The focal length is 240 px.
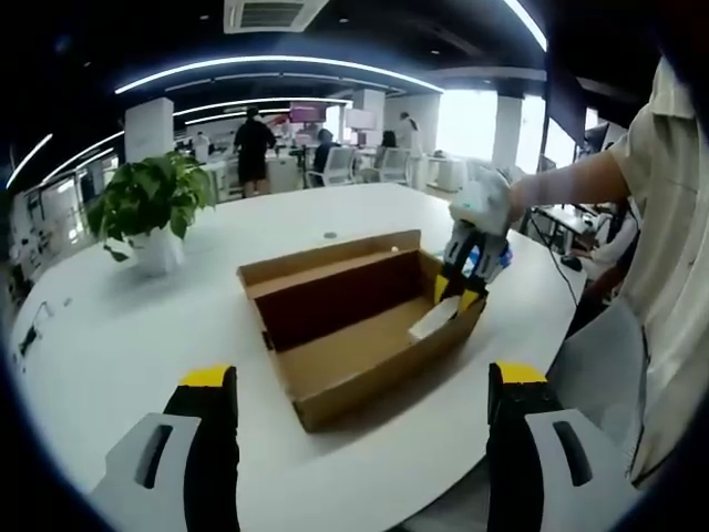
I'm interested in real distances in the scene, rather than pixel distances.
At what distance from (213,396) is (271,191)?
3.15 meters

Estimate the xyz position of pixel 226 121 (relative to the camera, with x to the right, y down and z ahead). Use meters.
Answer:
(-3.717, -3.869, 4.680)

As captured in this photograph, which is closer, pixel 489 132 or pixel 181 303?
pixel 181 303

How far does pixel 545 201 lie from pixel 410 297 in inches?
11.91

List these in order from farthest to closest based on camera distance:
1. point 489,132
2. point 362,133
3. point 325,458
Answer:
1. point 489,132
2. point 362,133
3. point 325,458

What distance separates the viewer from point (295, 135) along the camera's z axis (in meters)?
2.94

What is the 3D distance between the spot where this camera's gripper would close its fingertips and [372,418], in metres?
0.17

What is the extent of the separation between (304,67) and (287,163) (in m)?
2.88

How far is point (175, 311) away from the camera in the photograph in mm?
336

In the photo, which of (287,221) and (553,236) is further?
(553,236)

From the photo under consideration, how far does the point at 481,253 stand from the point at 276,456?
36.2cm

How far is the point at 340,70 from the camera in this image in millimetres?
3863

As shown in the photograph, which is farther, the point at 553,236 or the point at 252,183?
the point at 252,183

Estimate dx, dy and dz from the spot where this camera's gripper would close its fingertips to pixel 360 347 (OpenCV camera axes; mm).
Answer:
(-1, 69, 197)

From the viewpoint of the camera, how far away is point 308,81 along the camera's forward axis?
14.598ft

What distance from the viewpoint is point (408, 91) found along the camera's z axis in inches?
194.52

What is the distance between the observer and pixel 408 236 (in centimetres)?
44.1

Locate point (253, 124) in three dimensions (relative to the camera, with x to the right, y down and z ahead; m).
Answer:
(-1.265, -1.595, 2.123)

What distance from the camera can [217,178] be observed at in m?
2.55

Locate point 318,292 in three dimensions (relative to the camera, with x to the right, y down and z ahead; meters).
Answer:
(-0.062, 0.039, 0.321)

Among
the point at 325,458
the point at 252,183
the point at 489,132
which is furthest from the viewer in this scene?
the point at 489,132

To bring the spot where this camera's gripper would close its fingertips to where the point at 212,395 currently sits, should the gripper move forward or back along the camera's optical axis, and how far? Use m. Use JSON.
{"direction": "back", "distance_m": 0.058}

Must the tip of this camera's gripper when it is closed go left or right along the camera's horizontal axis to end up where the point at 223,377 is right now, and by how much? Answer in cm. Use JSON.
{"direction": "left", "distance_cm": 5.8}

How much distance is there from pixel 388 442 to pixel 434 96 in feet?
21.13

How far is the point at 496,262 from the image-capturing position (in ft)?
0.92

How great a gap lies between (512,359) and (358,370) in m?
0.24

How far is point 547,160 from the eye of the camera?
0.79 metres
